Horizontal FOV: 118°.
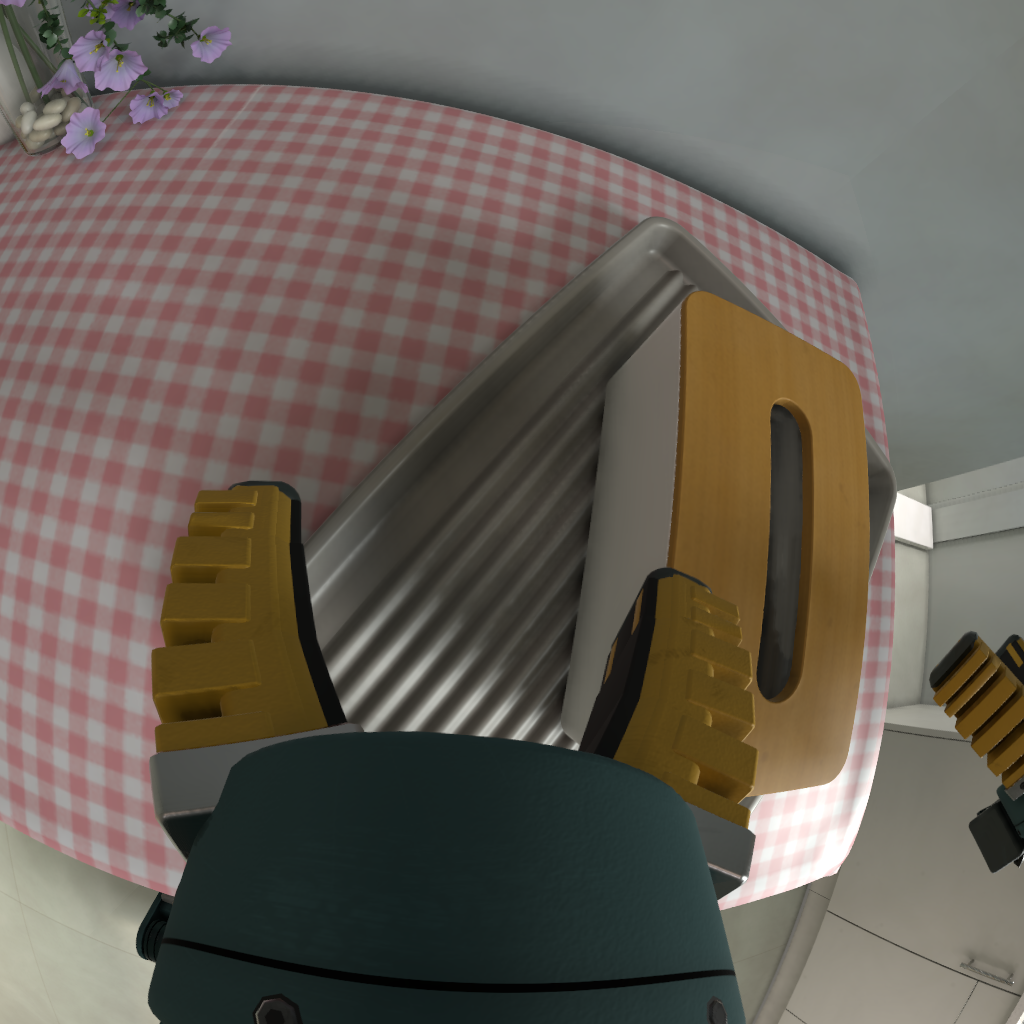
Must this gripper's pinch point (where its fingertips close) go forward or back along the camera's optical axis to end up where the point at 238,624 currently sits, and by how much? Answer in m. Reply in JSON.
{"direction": "back", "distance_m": 0.050}

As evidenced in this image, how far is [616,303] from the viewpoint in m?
0.32

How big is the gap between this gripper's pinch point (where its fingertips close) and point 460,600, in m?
0.14

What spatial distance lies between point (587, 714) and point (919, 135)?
1.731 ft

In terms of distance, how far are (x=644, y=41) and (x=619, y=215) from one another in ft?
0.51

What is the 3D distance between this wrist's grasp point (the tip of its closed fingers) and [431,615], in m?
0.14

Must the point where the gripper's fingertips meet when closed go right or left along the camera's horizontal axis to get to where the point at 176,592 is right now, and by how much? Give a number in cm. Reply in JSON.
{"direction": "left", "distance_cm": 4.3}

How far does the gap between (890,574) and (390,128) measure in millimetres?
559

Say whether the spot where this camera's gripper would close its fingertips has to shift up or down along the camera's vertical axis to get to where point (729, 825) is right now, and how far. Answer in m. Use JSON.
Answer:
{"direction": "down", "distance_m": 0.023}

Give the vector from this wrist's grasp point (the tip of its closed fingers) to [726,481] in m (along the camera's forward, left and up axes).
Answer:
(0.074, -0.098, 0.032)

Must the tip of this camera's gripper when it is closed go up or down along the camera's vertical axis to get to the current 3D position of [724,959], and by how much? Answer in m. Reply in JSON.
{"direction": "down", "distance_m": 0.024}

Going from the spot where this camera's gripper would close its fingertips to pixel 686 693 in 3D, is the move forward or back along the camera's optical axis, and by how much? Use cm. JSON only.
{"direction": "back", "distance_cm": 3.6}

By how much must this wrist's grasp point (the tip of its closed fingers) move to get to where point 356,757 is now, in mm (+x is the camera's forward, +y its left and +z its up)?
(-76, 4, -2)

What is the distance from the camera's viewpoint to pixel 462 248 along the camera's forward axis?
0.30 meters

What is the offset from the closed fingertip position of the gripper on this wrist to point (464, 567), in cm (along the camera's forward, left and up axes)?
(14.1, 1.4, -0.9)

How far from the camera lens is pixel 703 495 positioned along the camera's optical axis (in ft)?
0.61

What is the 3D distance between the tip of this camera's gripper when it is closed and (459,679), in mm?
149

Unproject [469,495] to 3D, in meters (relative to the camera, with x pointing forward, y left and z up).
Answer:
(0.264, 0.023, 0.009)

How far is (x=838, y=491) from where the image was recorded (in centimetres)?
20.9

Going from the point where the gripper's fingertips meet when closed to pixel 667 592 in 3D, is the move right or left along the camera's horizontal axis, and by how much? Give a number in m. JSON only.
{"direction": "right", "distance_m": 0.047}
